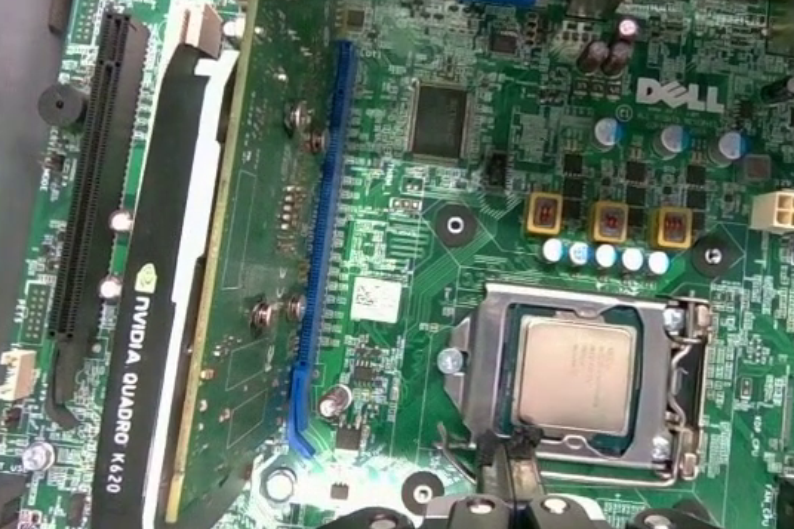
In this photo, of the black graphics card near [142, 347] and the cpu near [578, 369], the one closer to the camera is the black graphics card.
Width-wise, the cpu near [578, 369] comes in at 3.1 cm.
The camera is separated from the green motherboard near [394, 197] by 16.8 cm.
